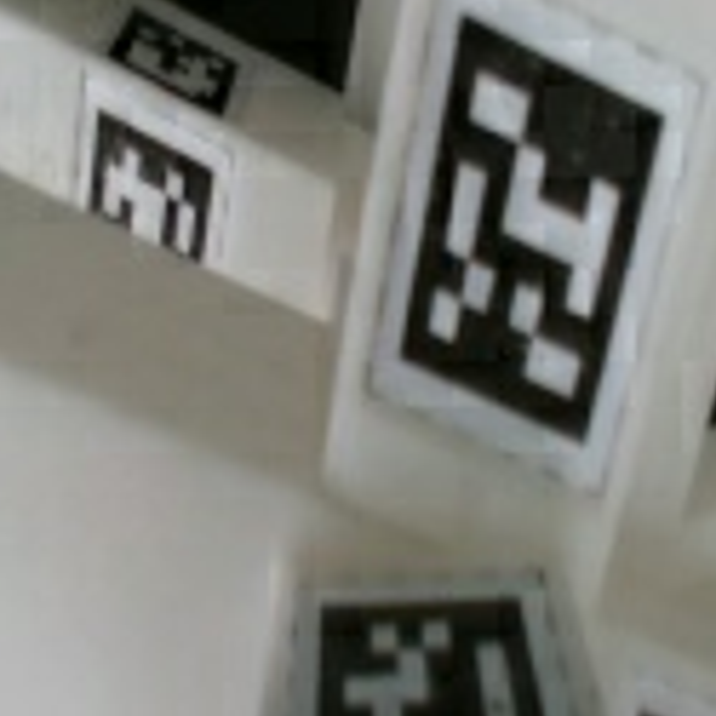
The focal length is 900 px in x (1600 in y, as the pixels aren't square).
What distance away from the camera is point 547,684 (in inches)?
2.90

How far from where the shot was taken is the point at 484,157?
0.084 meters

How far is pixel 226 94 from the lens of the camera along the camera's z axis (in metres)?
0.161

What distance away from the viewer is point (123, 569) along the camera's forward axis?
0.093m

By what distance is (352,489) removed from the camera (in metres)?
0.091

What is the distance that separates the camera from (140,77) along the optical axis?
0.503 feet

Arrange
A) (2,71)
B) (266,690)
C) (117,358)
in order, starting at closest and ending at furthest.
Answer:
(266,690) → (117,358) → (2,71)

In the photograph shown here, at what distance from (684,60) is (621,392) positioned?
0.061ft

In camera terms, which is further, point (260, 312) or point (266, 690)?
point (260, 312)

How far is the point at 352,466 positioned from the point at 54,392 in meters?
0.030

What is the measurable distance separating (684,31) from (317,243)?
8.3 centimetres

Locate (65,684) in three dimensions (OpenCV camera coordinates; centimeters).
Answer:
(-3.1, 1.9, 9.5)

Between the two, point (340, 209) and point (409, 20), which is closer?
point (409, 20)

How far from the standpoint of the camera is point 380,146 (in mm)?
84

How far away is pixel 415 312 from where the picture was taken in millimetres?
87

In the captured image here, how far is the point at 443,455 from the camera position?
90mm

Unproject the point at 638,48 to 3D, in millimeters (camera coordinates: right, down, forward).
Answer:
(25, -16, 82)

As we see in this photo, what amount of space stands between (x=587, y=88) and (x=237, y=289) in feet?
0.151

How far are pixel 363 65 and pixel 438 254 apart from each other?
89 millimetres

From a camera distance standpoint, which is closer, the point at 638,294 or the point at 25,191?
the point at 638,294

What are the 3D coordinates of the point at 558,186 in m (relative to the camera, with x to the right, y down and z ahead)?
(0.019, -0.009, 0.085)

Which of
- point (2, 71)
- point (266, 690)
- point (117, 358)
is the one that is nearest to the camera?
point (266, 690)
